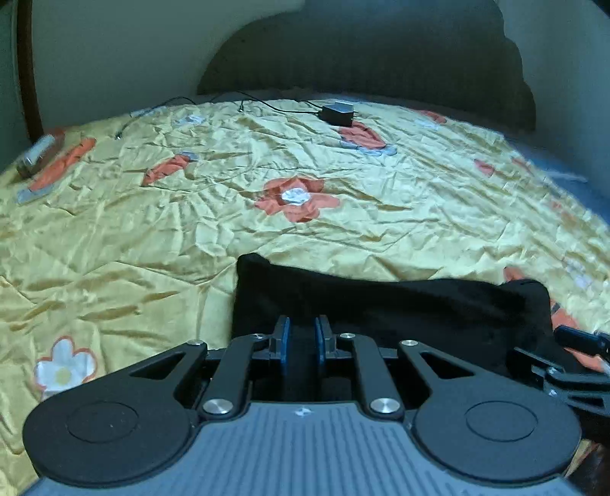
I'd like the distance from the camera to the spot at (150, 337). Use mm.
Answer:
The depth is 174 millimetres.
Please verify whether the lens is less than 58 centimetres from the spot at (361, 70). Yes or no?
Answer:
No
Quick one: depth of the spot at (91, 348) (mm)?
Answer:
Approximately 157 millimetres.
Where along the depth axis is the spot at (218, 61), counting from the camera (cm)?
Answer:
Approximately 84.3 centimetres.
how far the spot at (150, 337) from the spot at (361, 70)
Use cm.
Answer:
Close to 119.5 centimetres.
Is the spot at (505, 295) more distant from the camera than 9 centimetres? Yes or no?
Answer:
Yes
